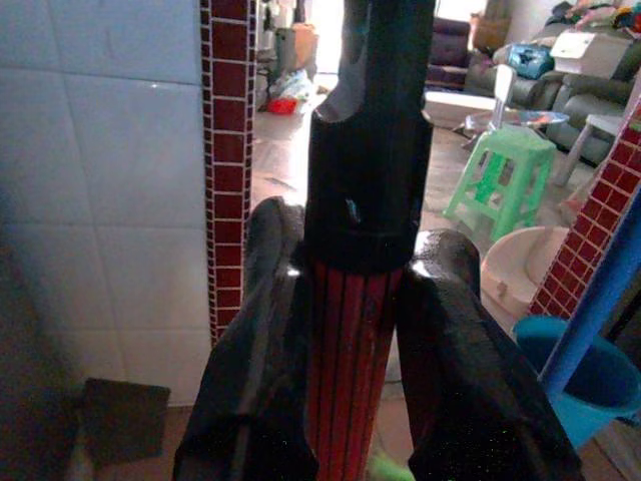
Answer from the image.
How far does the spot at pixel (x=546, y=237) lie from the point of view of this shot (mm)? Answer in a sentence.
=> The estimated depth of the spot at pixel (x=546, y=237) from the camera is 1435 millimetres.
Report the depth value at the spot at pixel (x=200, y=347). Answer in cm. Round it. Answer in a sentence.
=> The camera is separated from the spot at pixel (x=200, y=347) by 80 centimetres.
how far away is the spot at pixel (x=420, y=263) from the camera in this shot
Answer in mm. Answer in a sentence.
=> From the viewpoint of this photo, the spot at pixel (x=420, y=263) is 85 millimetres away.
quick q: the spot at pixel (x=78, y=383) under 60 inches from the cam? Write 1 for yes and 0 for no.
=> 1
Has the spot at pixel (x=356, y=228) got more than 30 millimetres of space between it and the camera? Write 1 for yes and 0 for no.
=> 1
